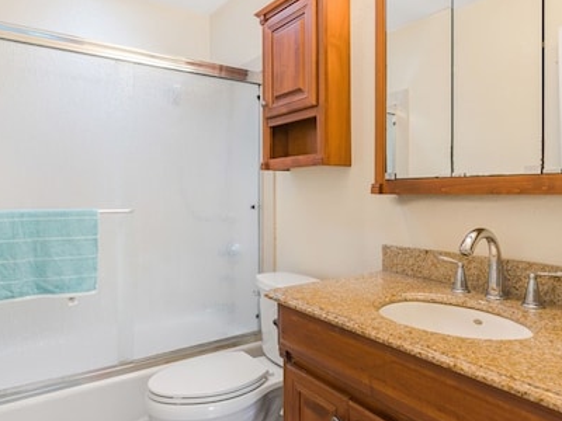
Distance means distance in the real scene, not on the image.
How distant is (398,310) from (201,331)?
147cm

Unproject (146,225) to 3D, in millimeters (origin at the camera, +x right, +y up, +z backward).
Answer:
(-748, -81, -2276)

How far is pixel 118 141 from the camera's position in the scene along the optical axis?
2.19 m

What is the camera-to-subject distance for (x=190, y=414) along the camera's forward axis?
143 centimetres

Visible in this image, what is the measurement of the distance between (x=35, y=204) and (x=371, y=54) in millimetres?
1721

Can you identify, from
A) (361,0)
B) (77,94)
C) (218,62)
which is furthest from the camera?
(218,62)

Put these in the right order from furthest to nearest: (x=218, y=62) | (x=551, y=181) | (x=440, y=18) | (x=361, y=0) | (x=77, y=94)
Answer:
(x=218, y=62)
(x=77, y=94)
(x=361, y=0)
(x=440, y=18)
(x=551, y=181)

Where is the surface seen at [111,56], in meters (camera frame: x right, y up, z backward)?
(-0.87, 0.79, -2.09)

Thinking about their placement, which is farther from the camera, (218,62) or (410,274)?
(218,62)

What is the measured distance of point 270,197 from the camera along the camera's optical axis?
92.0 inches

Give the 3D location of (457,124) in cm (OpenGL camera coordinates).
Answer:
(58, 28, -133)

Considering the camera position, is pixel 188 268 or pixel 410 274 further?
pixel 188 268

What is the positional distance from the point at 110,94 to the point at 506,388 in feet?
7.03

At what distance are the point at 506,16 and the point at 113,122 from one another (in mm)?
1845

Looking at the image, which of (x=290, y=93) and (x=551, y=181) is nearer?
(x=551, y=181)

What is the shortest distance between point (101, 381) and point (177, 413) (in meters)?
0.68

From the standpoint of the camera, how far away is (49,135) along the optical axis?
6.75ft

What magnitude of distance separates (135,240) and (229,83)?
1063mm

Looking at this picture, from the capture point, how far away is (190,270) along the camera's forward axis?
2.39 m

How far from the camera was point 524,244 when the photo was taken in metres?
1.19

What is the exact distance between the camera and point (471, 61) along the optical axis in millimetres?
1278

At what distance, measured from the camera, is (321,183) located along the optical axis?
190 centimetres

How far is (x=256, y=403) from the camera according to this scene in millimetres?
1574
